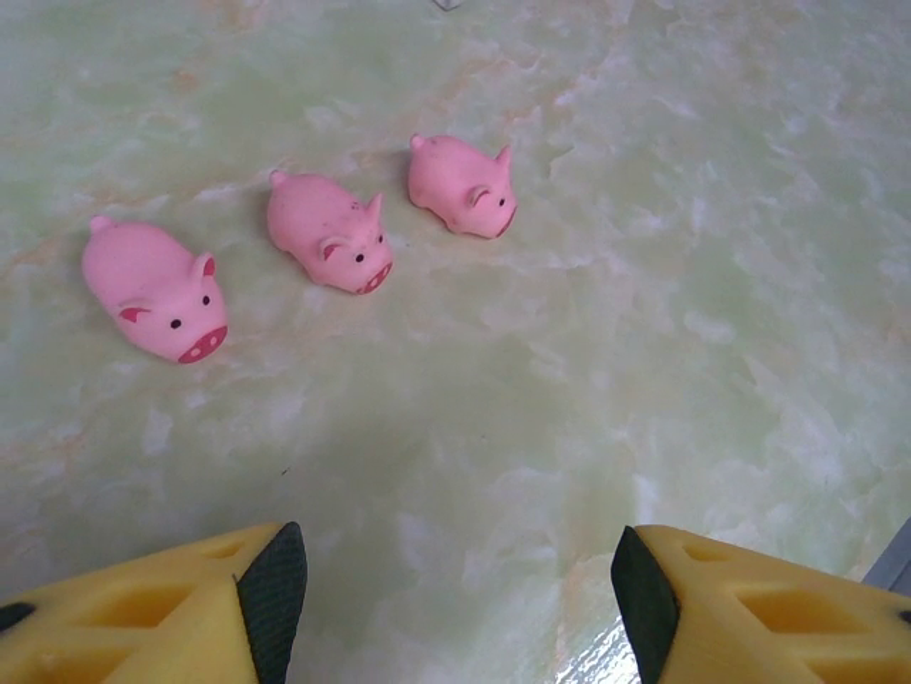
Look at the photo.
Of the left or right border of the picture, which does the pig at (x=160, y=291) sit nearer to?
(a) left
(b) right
(a) left

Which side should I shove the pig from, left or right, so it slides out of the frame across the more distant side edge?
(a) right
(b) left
(b) left

